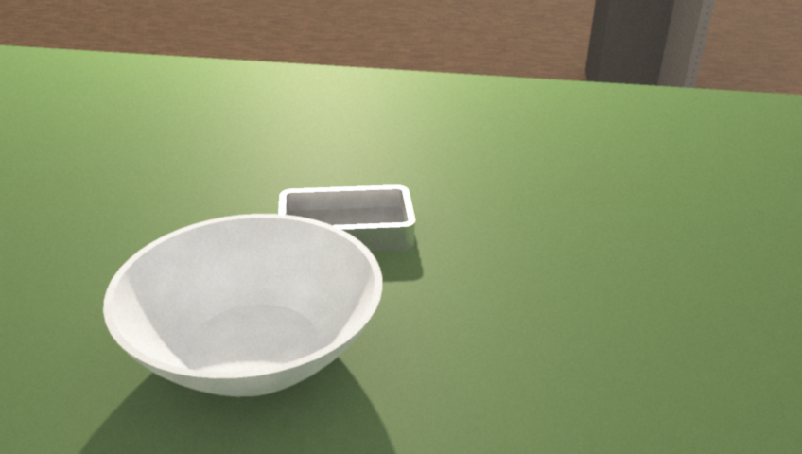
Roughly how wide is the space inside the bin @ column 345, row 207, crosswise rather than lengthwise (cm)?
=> 3.5
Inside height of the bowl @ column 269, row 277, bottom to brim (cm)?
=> 3.1
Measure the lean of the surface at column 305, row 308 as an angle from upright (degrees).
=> 45
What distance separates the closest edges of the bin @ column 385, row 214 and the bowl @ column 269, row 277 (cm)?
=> 2.4
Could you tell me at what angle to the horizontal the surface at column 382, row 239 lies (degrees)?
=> 90
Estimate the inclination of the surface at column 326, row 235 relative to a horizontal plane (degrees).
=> 69
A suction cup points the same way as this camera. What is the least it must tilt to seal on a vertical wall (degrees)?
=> 32
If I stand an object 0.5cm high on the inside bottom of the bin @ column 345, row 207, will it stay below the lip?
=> yes
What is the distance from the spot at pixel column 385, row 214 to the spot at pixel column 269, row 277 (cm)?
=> 8.7
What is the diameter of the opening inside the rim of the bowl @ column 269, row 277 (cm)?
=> 10.0
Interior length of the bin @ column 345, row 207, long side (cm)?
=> 6.1
